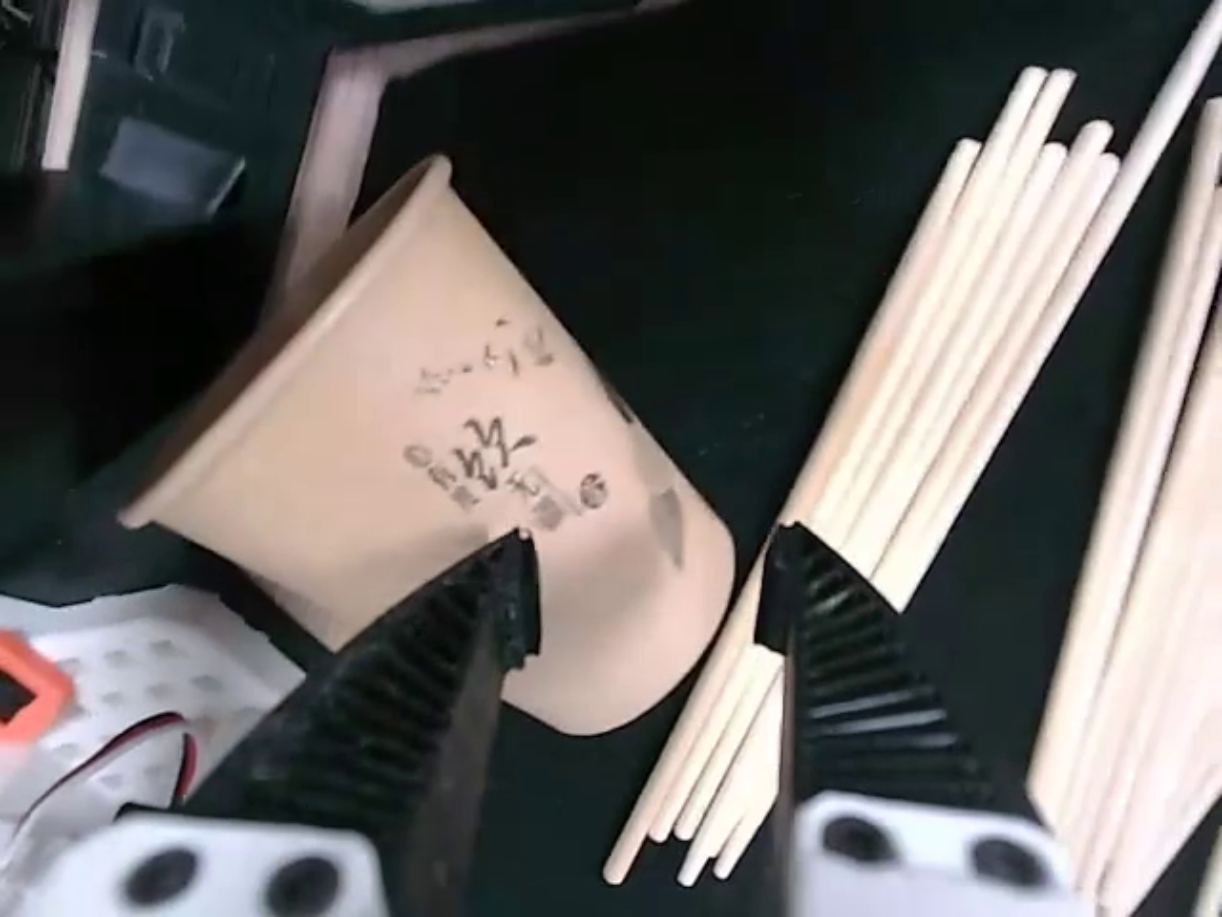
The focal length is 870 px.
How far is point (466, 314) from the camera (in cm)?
12.6
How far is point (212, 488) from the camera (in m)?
0.118
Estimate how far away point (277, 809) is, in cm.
8.5
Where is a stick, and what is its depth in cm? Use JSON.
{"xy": [1177, 323], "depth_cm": 19.2}
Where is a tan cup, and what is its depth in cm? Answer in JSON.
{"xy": [413, 402], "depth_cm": 12.3}
